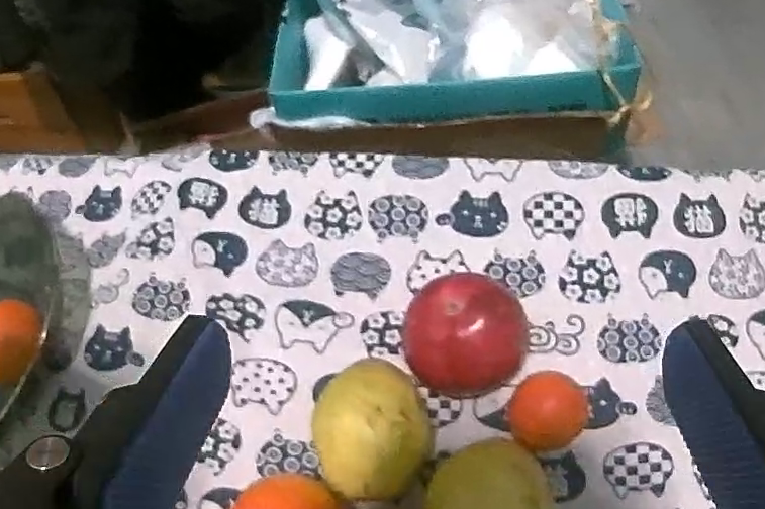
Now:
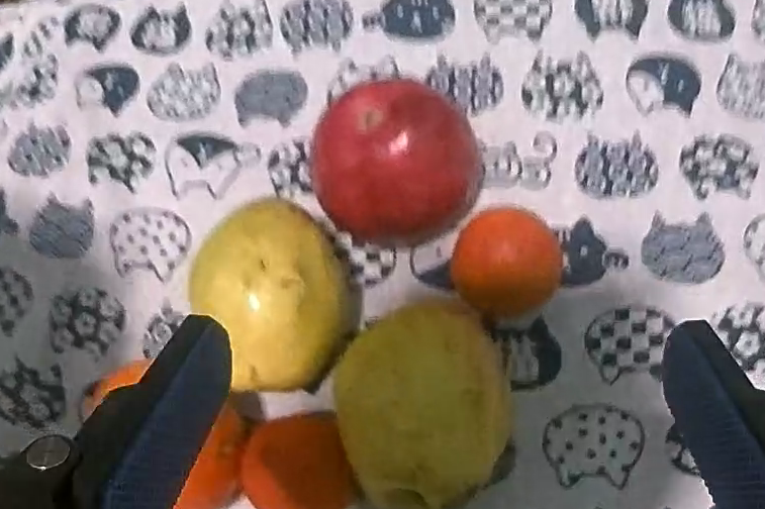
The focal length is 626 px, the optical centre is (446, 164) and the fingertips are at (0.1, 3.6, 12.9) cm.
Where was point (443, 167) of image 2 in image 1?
[506, 343]
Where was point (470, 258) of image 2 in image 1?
[523, 407]
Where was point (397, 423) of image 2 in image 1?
out of view
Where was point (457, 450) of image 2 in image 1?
out of view
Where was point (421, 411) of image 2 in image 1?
out of view
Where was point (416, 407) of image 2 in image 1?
[487, 508]
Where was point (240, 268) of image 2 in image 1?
[361, 411]
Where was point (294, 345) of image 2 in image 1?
[397, 469]
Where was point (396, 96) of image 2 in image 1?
[474, 290]
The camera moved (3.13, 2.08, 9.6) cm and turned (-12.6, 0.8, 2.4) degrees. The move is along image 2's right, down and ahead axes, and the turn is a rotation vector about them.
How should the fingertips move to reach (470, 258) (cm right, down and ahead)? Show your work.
Match in image 1: (523, 407)
Lens distortion: too large to triangulate
Depth ≈ 24.1 cm
Right of the camera = (x - centre x) × depth / focal length = (470 - 446) × 24.1 / 626 = 0.9 cm
Down from the camera = (y - centre y) × depth / focal length = (258 - 164) × 24.1 / 626 = 3.6 cm
From the fingertips = (right, down, depth) - fingertips = (0.9, 3.6, 24.1) - (0.1, 3.6, 12.9) = (0.8, 0.0, 11.2) cm
If I closed now, would that point be between the fingertips? no
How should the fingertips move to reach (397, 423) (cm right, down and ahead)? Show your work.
Match in image 1: out of view, so can't triangulate
Depth ≈ 18.3 cm
Right of the camera ≈ -1.5 cm
Down from the camera ≈ 8.1 cm
From the fingertips = (right, down, depth) - fingertips = (-1.5, 8.1, 18.3) - (0.1, 3.6, 12.9) = (-1.6, 4.5, 5.4) cm
If I closed now, would that point be between the fingertips? no
